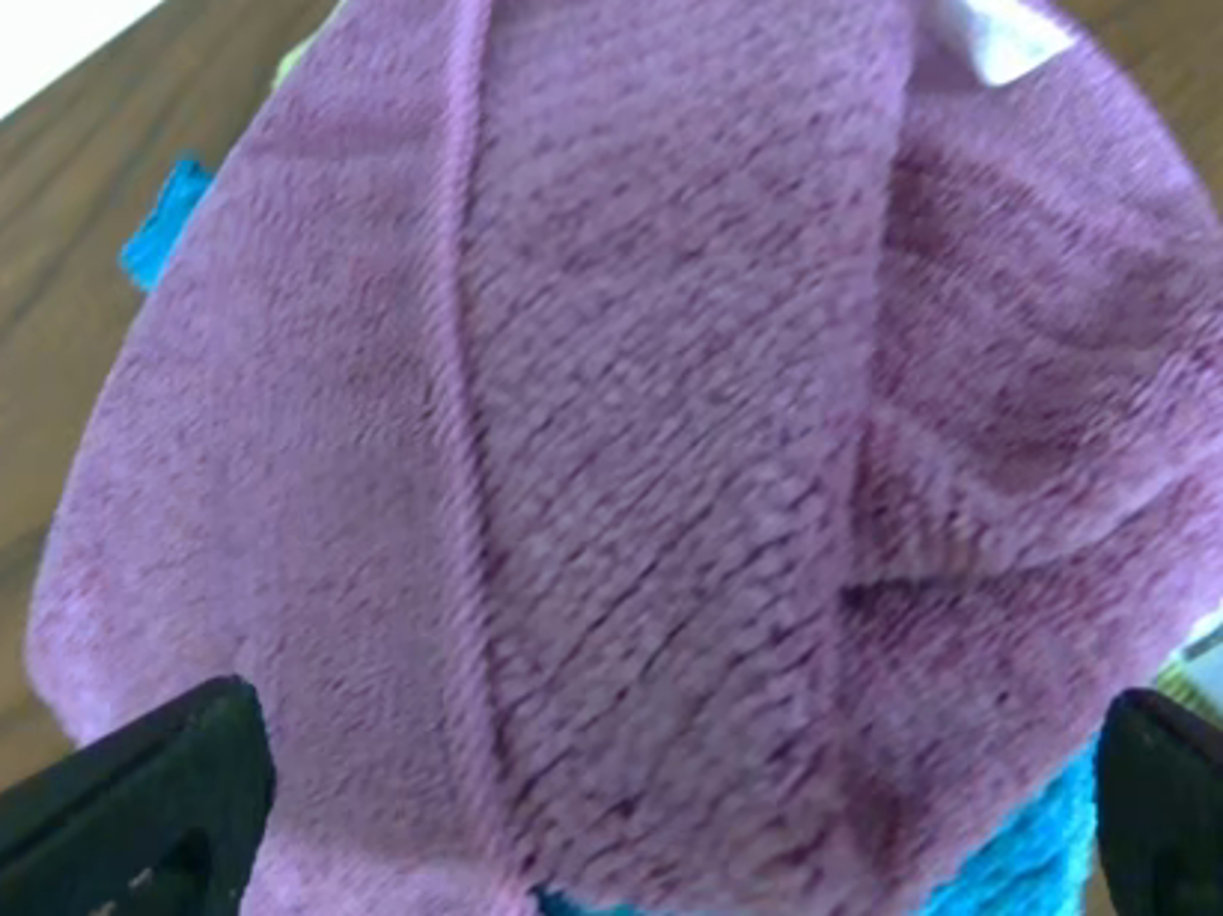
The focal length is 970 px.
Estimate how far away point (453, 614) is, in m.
0.117
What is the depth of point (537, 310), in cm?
12.4
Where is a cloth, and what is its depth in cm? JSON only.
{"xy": [703, 355], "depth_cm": 11.7}
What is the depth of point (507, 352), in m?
0.124
